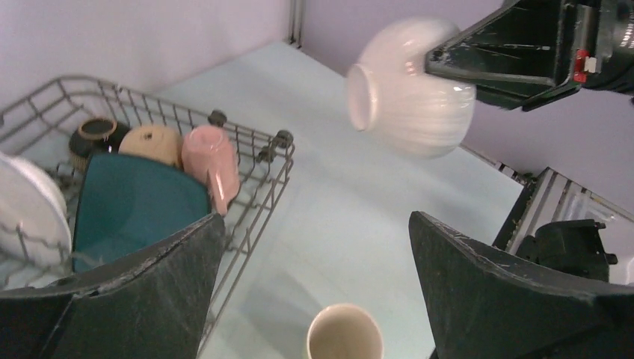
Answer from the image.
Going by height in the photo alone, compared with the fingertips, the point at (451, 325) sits lower.
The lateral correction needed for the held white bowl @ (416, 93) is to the right.
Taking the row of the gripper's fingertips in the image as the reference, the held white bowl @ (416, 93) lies above it.
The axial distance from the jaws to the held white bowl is 0.106m.
